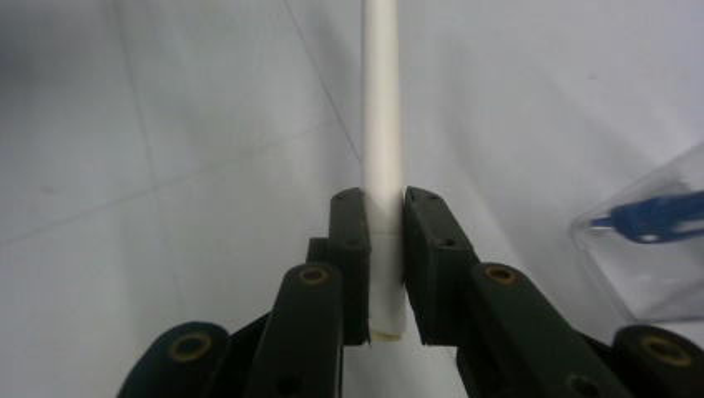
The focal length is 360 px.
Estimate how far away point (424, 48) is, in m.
0.187
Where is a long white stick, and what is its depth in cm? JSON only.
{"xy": [382, 125], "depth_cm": 9.5}
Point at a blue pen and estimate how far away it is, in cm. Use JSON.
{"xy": [648, 218], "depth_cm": 12.2}
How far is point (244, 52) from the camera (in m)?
0.190
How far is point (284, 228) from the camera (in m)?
0.154
